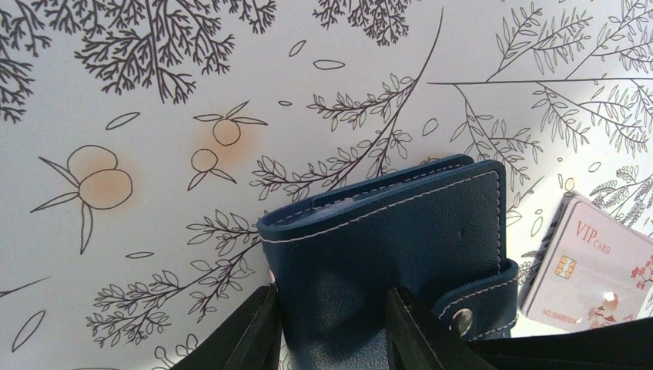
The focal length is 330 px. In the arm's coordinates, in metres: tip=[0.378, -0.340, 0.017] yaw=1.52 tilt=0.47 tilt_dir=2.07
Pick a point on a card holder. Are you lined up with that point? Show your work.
Card holder: at (406, 229)
Where the gripper would land: (334, 304)
Offset right in the image ≈ 0.019 m
Offset up in the image ≈ 0.022 m
Image right, in the arm's axes = (cos(yaw), sin(yaw)) = (cos(1.52), sin(1.52)) = (0.051, 0.999)
Image up, in the arm's axes = (-sin(yaw), cos(yaw)) = (-0.999, 0.051)
Move = offset right × image right + offset up × image up = 0.019 × (0.051, 0.999) + 0.022 × (-0.999, 0.051) = (-0.021, 0.020) m
Target = tip + move = (0.378, -0.340) + (-0.021, 0.020) = (0.357, -0.320) m
Length of the move = √((-0.021)² + 0.020²) = 0.029 m
Lined up (within 0.02 m)? 0.029 ≥ 0.02, so no
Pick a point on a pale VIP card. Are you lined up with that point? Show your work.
Pale VIP card: at (591, 293)
Where the gripper would land: (334, 304)
Offset right in the image ≈ 0.134 m
Offset up in the image ≈ -0.030 m (measured in the arm's xy plane; from this camera angle, the point appears above the landing spot)
Image right, in the arm's axes = (cos(yaw), sin(yaw)) = (cos(1.52), sin(1.52)) = (0.051, 0.999)
Image up, in the arm's axes = (-sin(yaw), cos(yaw)) = (-0.999, 0.051)
Move = offset right × image right + offset up × image up = 0.134 × (0.051, 0.999) + (-0.030) × (-0.999, 0.051) = (0.037, 0.132) m
Target = tip + move = (0.378, -0.340) + (0.037, 0.132) = (0.415, -0.208) m
Length of the move = √(0.037² + 0.132²) = 0.137 m
Lined up (within 0.02 m)? 0.137 ≥ 0.02, so no
